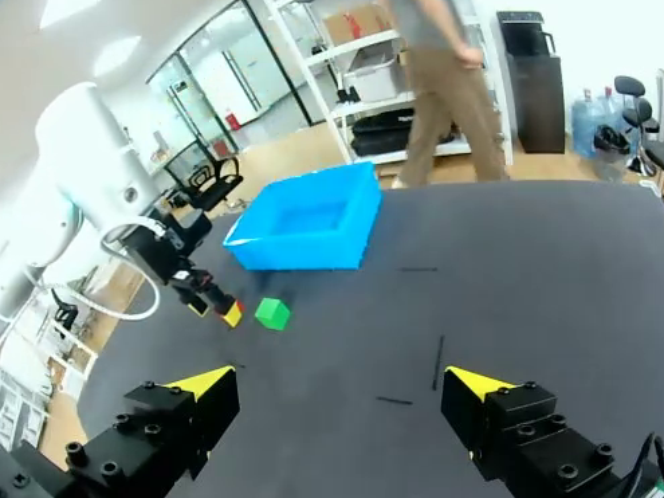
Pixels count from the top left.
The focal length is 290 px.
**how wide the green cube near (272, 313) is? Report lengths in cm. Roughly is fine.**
5 centimeters.

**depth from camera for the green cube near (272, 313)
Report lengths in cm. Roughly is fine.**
35 centimeters.

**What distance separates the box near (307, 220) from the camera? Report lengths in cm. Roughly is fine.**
51 centimeters.

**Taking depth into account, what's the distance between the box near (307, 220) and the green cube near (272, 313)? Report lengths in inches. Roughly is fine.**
9 inches.

